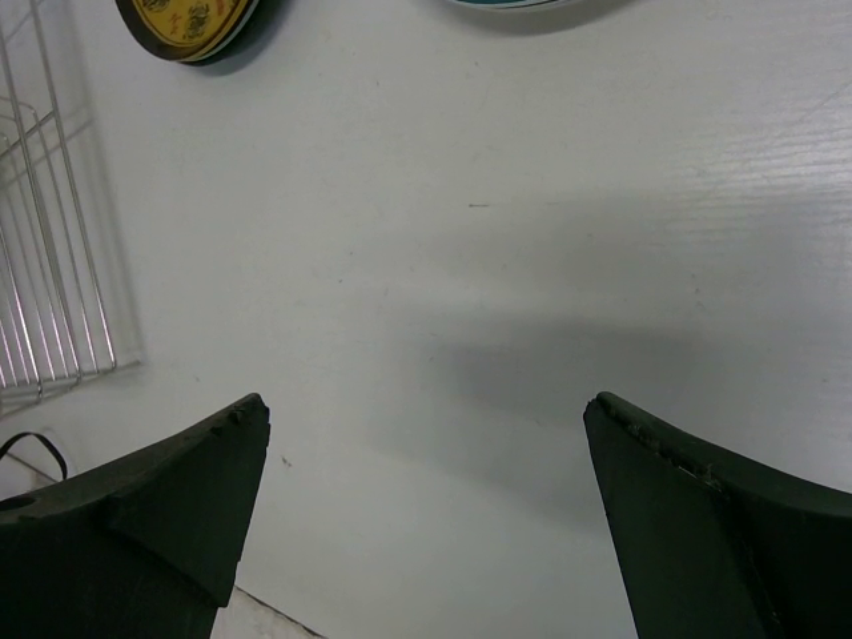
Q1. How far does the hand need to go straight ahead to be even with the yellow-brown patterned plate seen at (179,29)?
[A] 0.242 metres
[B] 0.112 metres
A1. [A] 0.242 metres

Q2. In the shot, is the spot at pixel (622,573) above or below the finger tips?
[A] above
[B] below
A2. [B] below

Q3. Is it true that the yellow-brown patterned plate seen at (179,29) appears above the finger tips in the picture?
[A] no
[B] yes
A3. [B] yes

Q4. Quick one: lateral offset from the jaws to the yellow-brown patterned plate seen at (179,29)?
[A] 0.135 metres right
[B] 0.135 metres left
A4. [B] 0.135 metres left

